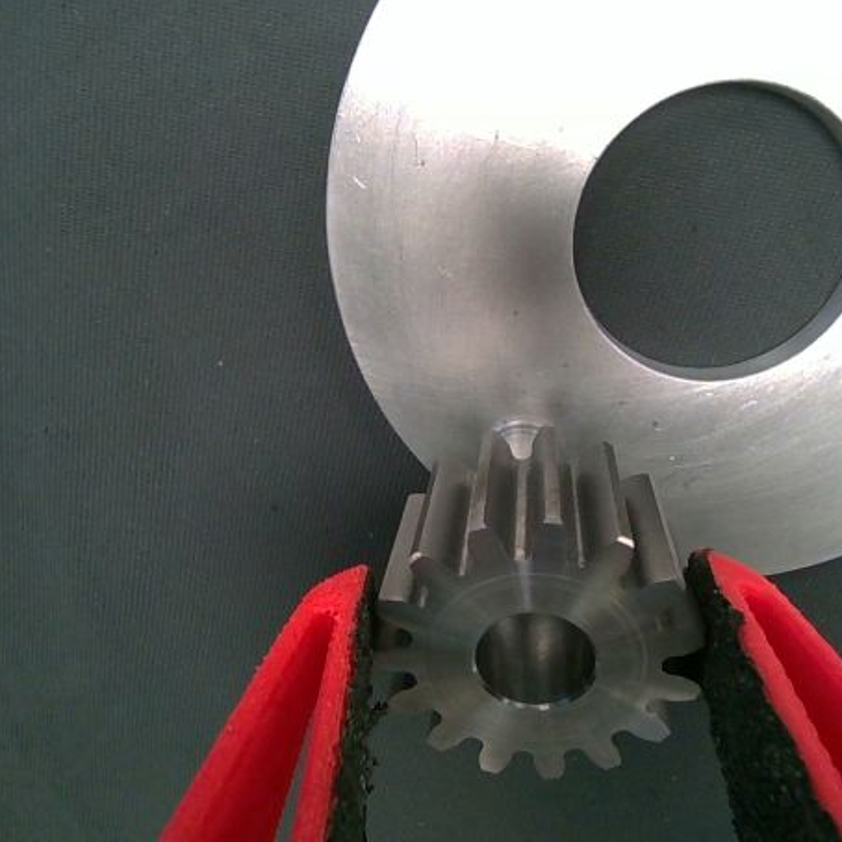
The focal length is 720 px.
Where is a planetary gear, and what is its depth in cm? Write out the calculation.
Location: (536, 629)
Endpoints: (530, 756), (554, 434)
Span in the image = √((554 − 530)² + (756 − 434)²) = 323 px
Actual span ≈ 4.4 cm
Distance = focal length × actual span ÷ span in the image = 720 × 4.4 ÷ 323 = 9.8 cm
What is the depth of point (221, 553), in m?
0.16
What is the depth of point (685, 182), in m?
0.12
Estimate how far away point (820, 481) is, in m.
0.14
